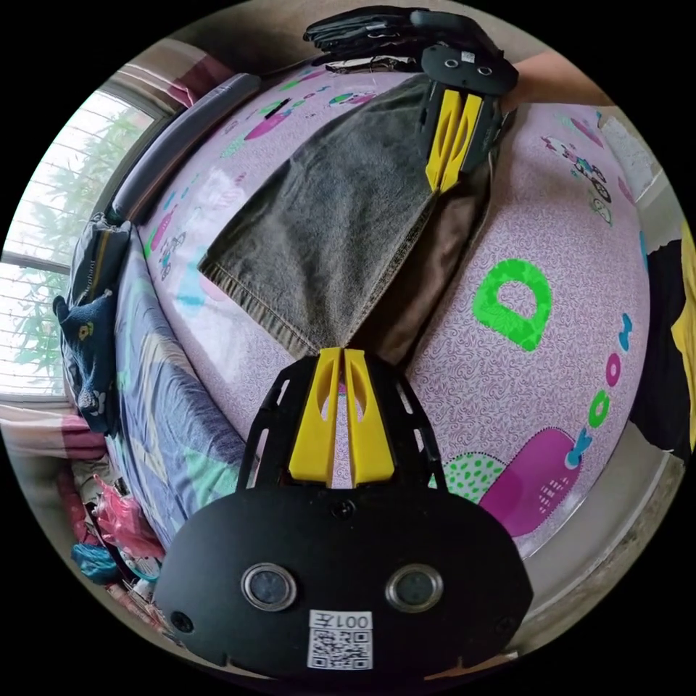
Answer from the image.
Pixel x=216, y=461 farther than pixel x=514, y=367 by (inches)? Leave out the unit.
1.6
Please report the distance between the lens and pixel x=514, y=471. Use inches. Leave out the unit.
6.7
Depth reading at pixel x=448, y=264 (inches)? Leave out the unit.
8.0
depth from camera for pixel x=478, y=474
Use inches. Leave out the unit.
7.3
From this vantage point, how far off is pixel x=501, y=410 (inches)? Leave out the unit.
7.3
